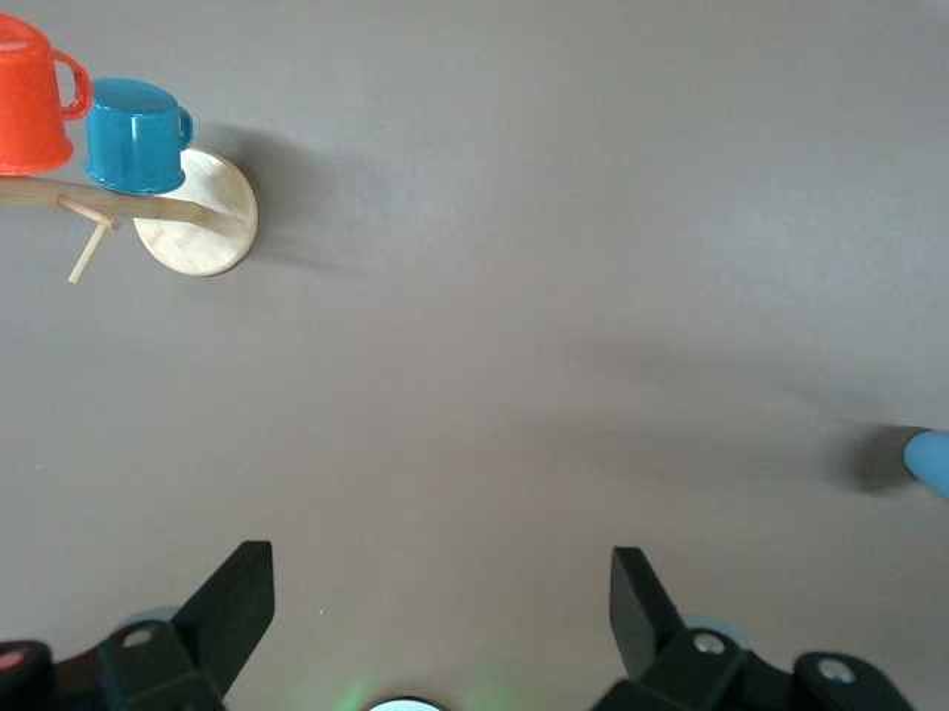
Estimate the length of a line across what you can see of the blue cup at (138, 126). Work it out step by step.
Physical size ≈ 8.8 cm
Edges: (137, 193), (140, 82)
Size in the image = √((140 - 137)² + (193 - 82)²) = 111 px
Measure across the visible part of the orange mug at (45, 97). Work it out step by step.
Physical size ≈ 7.4 cm
Edges: (45, 39), (45, 171)
Size in the image = 171 - 39 = 132 px
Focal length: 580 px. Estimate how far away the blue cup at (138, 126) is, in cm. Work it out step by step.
Depth = focal length × physical size / size in the image = 580 × 8.8 / 111 = 46.0 cm
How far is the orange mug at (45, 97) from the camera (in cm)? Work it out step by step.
Depth = focal length × physical size / size in the image = 580 × 7.4 / 132 = 32.5 cm
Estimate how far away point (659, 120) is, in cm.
57.8
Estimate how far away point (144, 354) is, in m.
0.642
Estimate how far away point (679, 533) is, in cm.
66.2
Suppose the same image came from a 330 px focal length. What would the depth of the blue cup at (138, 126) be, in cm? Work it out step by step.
Depth = focal length × physical size / size in the image = 330 × 8.8 / 111 = 26.2 cm
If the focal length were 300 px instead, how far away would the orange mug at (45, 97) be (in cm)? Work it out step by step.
Depth = focal length × physical size / size in the image = 300 × 7.4 / 132 = 16.8 cm
